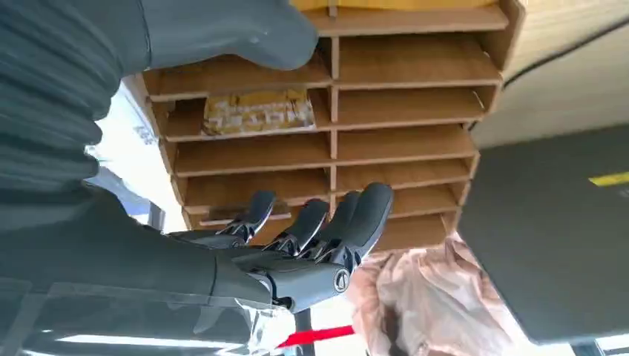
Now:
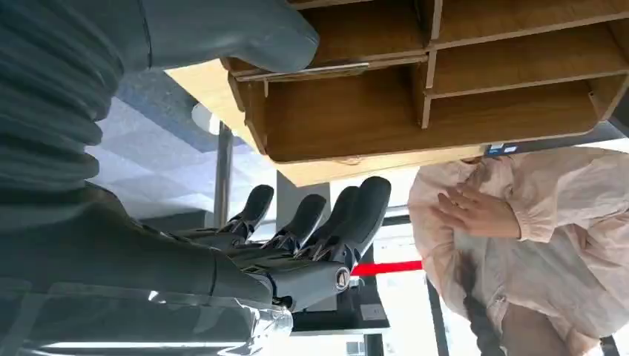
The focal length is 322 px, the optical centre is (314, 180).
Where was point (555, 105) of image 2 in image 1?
[421, 224]
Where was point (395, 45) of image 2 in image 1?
[307, 191]
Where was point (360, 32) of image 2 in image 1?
[283, 179]
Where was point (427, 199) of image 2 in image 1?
hidden
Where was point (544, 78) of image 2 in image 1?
[408, 211]
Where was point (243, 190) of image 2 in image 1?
hidden
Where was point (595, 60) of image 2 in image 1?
[438, 199]
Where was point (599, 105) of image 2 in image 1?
[447, 225]
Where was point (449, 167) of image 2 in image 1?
hidden
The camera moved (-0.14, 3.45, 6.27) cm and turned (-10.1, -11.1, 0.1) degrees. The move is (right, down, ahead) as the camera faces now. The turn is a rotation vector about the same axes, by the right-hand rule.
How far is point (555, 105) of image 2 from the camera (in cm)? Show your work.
In image 1: (421, 224)
Lens distortion: small
Without the rotation = (421, 224) rotated by (10.1, 11.1, -0.1) degrees = (495, 168)
Parallax in y = 168 - 105 = 63 px
Pixels from centre = 168 - 180 = -12 px
Depth = (focal length * move down - pixels from centre * move ahead) / parallax = (322 * 3.45 - (-12) * 6.27) / 63 = (1110.9 - (-75.24)) / 63 = 1186.14 / 63 = 18.8 cm
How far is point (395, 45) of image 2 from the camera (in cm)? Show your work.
In image 1: (307, 191)
Lens distortion: small
Without the rotation = (307, 191) rotated by (10.1, 11.1, -0.1) degrees = (370, 133)
Parallax in y = 133 - 45 = 88 px
Pixels from centre = 133 - 180 = -47 px
Depth = (focal length * move down - pixels from centre * move ahead) / parallax = (322 * 3.45 - (-47) * 6.27) / 88 = (1110.9 - (-294.69)) / 88 = 1405.59 / 88 = 16.0 cm
